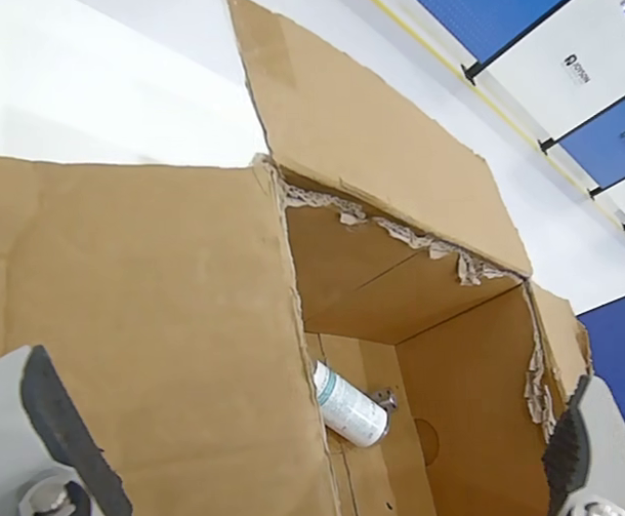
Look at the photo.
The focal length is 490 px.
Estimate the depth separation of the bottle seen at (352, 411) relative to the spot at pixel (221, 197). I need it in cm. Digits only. 16.2
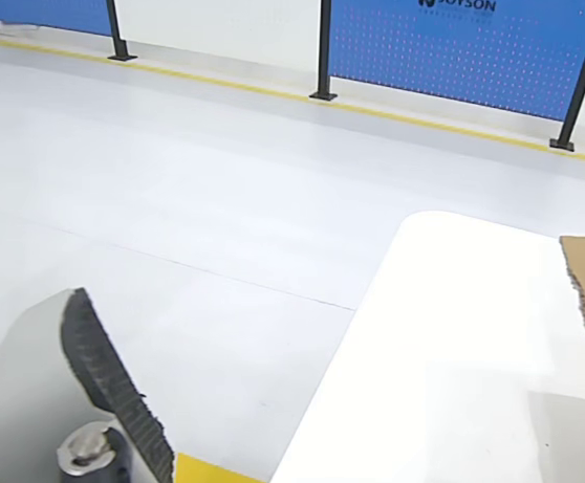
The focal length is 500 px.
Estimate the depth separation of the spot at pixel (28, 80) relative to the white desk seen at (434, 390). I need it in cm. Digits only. 280.1
